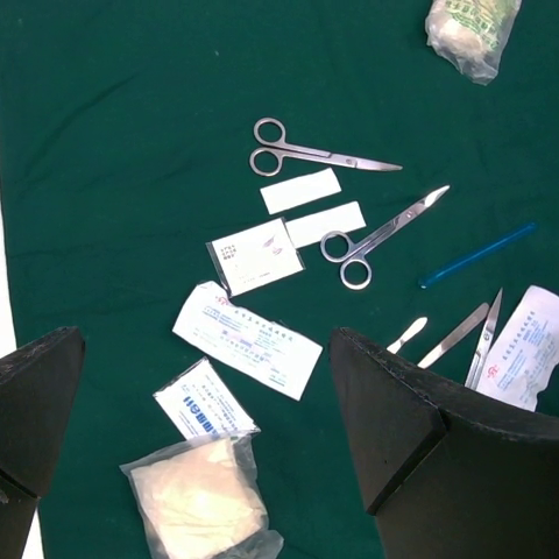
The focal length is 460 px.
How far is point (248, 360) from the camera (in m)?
0.36
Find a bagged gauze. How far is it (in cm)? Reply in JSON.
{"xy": [196, 500], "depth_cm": 31.0}
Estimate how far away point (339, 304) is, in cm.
37.7
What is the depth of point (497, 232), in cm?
40.9
